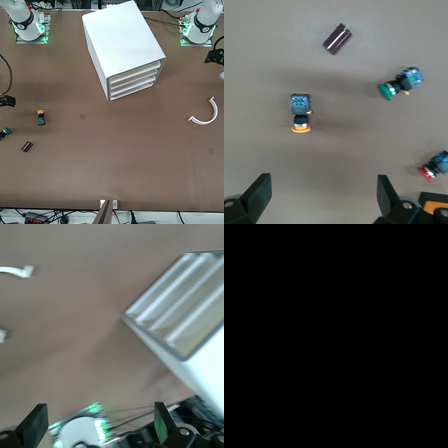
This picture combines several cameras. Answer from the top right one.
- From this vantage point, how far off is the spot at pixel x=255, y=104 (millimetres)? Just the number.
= 391
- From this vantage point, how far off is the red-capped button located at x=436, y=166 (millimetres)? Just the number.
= 413
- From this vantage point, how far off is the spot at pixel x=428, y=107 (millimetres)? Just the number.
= 392
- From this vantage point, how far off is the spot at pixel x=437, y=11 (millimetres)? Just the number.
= 334
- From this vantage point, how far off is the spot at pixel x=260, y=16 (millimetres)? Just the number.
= 339
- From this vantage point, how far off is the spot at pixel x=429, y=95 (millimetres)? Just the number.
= 383
